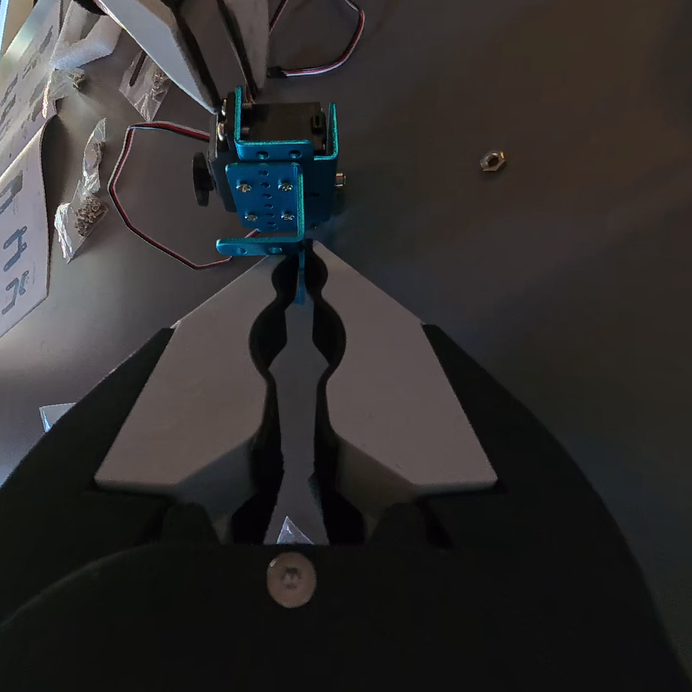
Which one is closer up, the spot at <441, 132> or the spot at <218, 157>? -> the spot at <218, 157>
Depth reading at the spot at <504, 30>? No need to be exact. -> 5 inches
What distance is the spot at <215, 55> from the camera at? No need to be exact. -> 9 inches
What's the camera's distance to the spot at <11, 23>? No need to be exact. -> 143 inches
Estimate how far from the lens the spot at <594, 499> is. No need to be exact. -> 3 inches
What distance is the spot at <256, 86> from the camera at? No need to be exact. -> 5 inches
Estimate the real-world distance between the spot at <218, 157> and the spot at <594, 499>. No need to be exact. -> 5 inches
